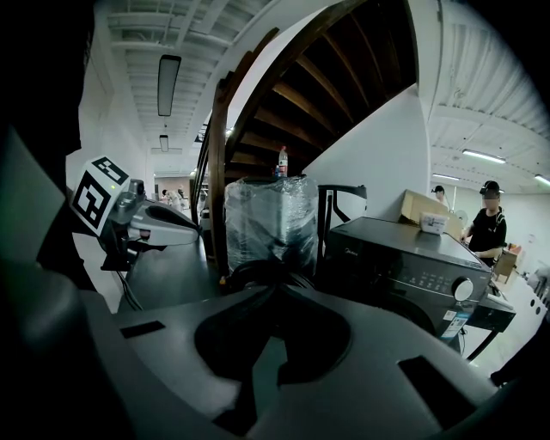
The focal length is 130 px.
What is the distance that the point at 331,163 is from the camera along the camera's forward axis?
168.2 cm

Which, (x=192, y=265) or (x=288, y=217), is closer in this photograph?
(x=288, y=217)

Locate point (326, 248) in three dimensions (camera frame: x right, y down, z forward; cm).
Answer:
(19.2, 11.0, 49.5)

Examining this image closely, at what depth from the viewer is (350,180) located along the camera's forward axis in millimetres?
1543

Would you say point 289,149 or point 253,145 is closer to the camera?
point 253,145

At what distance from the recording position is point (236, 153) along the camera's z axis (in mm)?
1308

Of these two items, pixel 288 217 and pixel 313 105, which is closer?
pixel 288 217

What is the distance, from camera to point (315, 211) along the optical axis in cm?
91.6

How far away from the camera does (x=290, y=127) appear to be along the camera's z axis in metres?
1.193

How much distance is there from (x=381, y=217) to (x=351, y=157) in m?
0.865

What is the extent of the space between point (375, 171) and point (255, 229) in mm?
1568

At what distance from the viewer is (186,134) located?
251.5cm

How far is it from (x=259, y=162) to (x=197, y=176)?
1.329 meters

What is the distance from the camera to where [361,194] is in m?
1.189

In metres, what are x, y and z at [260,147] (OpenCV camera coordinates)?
(-0.184, -0.794, 1.281)

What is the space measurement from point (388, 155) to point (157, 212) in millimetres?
1958

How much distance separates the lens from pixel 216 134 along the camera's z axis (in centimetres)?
114.4

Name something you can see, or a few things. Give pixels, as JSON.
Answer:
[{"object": "white knob", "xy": [464, 290]}]
